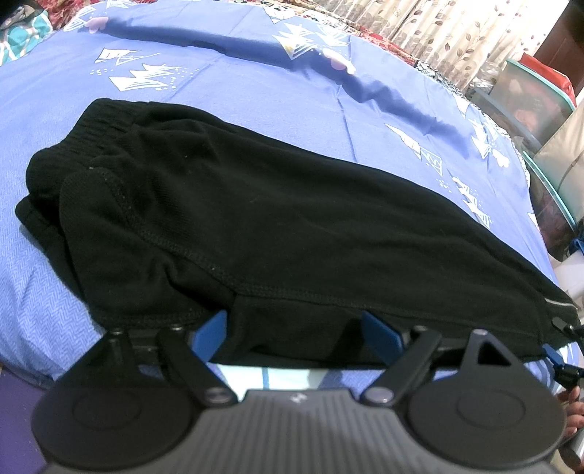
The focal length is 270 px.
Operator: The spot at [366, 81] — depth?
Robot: 19.1 in
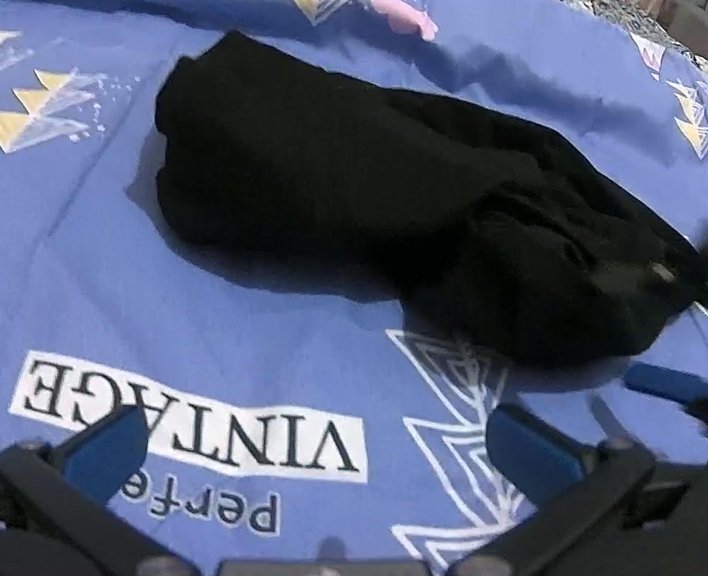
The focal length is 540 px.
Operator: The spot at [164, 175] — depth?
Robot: 12.0 in
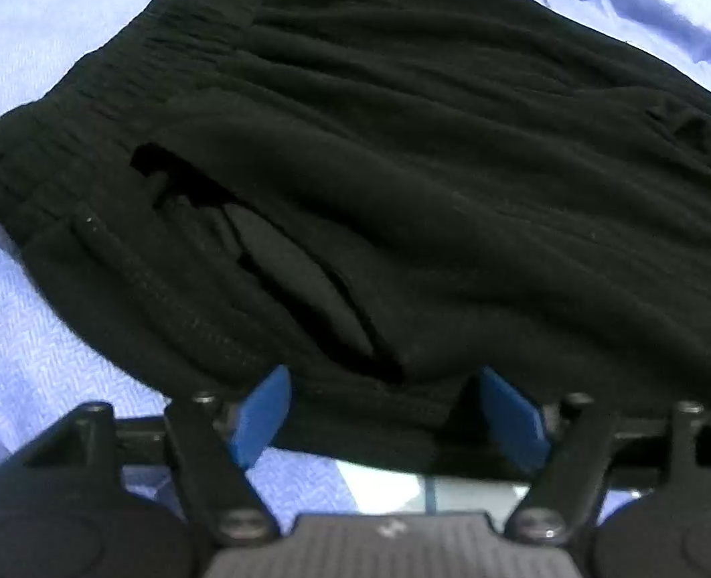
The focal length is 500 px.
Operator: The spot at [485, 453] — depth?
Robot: 5.8 in
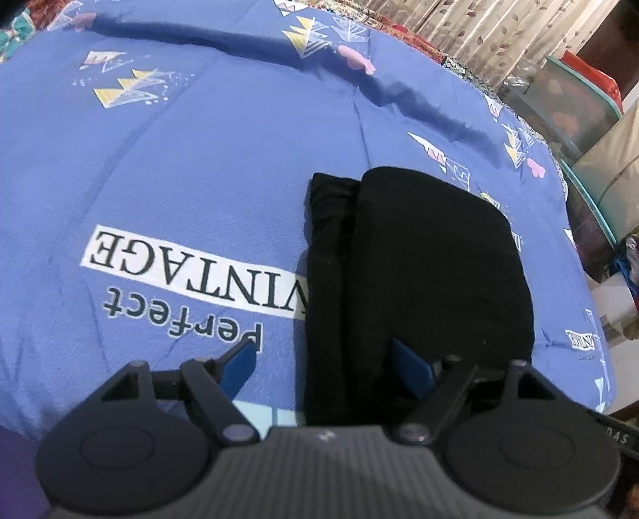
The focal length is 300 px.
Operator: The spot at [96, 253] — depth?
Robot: 6.0 in
